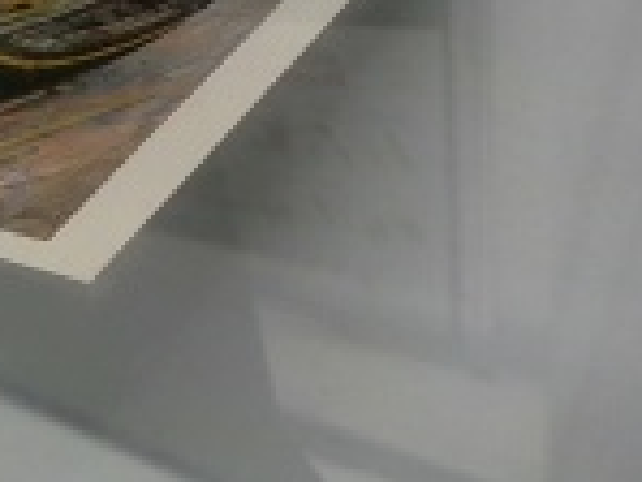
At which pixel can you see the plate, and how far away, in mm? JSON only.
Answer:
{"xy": [489, 243], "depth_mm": 165}

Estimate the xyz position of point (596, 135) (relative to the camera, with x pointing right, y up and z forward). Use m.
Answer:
(0.046, 0.018, 0.171)

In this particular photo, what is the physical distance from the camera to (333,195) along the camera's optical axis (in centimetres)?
18.5

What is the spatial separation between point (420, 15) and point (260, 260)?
65mm

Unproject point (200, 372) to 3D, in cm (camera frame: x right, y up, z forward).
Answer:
(-2.3, -2.4, 17.0)

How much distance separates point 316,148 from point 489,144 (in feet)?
0.115

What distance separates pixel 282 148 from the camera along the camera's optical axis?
0.198 meters

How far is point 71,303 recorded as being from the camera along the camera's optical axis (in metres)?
0.194

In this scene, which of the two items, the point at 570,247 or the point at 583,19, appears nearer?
the point at 570,247

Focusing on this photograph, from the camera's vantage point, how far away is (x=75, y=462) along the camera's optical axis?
169mm

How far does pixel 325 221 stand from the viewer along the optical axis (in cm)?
18.2

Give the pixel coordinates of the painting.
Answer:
[36, 36]

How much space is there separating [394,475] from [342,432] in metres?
0.012

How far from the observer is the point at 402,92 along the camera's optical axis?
0.195 m

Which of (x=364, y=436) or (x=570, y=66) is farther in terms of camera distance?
(x=570, y=66)

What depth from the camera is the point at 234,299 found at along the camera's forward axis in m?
0.178

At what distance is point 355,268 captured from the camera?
0.172 metres

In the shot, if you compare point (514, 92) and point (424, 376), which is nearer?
point (424, 376)
